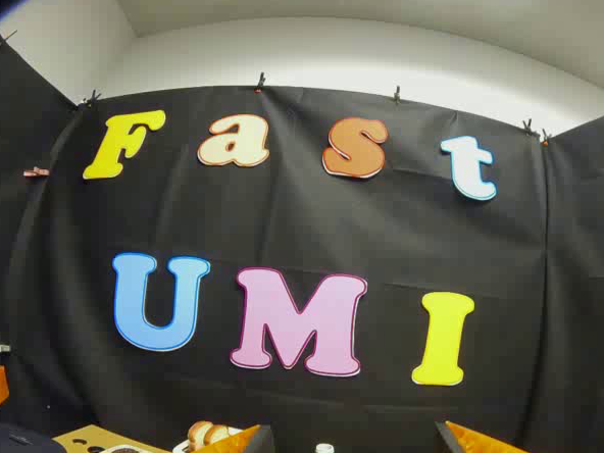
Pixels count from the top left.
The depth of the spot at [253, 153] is 106.5 cm.
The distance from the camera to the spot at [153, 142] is 105.7 cm.
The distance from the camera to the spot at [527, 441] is 61.8 cm.
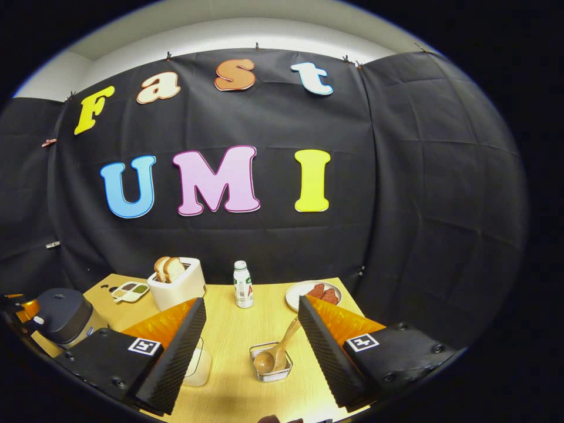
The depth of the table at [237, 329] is 45.3 cm.
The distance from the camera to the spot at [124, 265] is 67.9 cm.
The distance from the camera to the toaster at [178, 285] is 46.3 cm.
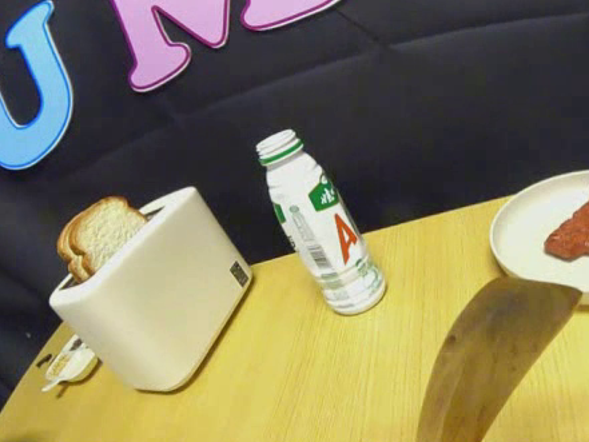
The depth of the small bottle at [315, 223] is 36.8 cm.
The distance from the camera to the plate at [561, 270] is 29.6 cm.
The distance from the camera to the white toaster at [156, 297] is 43.1 cm.
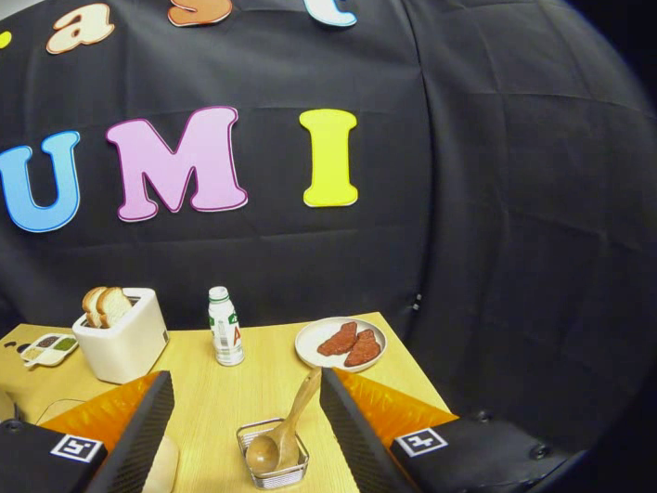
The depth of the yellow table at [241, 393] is 48.8 cm.
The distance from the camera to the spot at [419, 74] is 83.9 cm.
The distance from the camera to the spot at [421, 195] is 93.0 cm.
